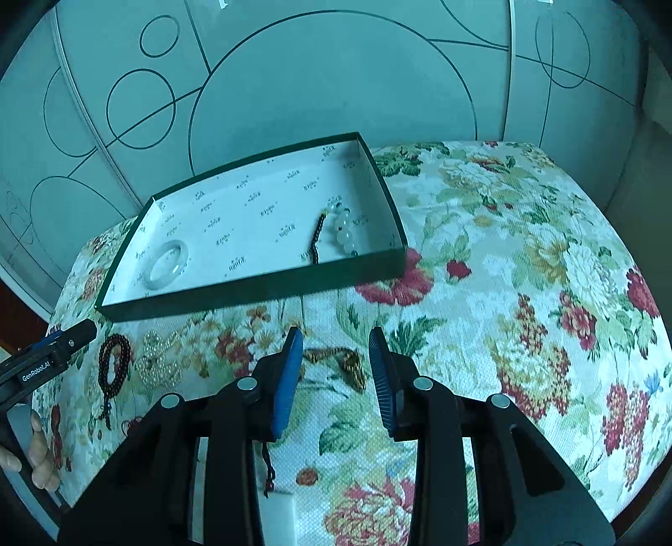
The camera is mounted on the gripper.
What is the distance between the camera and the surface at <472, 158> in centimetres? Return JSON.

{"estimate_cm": 29.1}

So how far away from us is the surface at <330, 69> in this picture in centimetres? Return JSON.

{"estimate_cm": 27.5}

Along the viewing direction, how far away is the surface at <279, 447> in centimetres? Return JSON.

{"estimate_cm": 13.4}

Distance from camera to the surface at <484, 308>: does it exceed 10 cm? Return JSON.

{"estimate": true}

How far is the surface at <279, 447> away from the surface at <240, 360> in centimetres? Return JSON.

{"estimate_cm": 7.2}

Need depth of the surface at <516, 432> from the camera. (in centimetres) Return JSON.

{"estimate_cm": 5.1}

